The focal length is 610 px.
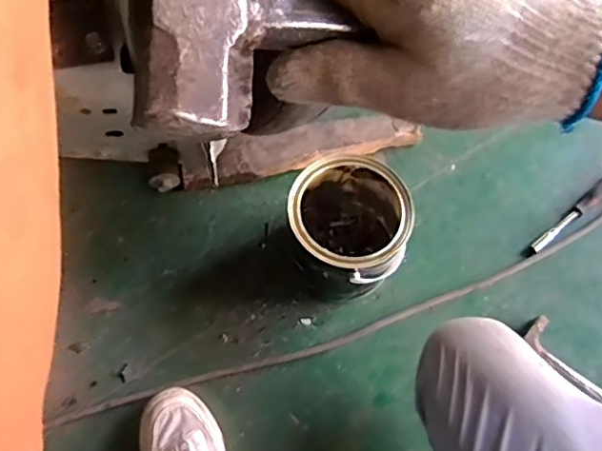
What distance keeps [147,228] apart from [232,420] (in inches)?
12.37

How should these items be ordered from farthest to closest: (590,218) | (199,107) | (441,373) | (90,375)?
(590,218) → (90,375) → (441,373) → (199,107)

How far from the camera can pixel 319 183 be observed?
887 mm

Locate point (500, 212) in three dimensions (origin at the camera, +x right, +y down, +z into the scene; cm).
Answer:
(32.7, -2.1, 100.0)

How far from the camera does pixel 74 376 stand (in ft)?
2.718

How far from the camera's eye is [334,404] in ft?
2.736

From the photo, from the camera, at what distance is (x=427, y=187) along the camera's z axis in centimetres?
96.5

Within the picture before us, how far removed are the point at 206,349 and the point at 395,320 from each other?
10.99 inches

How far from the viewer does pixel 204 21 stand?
228 millimetres

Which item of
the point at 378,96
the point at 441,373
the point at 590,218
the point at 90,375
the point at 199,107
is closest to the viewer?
the point at 199,107

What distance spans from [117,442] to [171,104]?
0.695 metres

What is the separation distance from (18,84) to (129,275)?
2.672 ft

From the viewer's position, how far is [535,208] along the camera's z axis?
0.998 metres

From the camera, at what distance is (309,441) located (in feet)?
2.681

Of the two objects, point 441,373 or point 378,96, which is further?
point 441,373

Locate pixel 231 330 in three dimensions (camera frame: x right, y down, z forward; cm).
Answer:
(-9.9, 15.1, 87.0)

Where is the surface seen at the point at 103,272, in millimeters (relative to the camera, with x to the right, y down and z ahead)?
(-292, 70, 891)

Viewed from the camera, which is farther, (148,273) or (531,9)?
(148,273)

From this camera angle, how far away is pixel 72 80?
0.373m

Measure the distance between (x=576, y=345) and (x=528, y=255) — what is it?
14.7 centimetres

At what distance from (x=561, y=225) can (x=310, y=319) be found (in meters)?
0.421

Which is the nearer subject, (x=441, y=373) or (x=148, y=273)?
(x=441, y=373)

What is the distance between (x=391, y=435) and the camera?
82.3 cm
